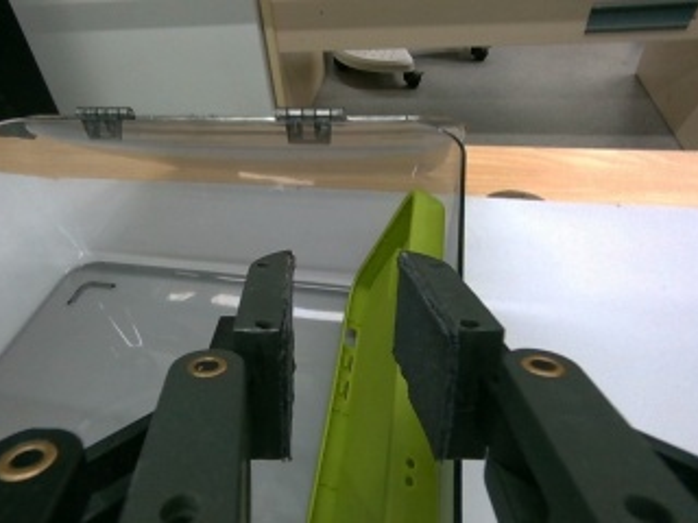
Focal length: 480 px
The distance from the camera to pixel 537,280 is 261 mm.
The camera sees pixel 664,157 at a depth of 369 mm.
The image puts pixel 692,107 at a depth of 1392 mm.
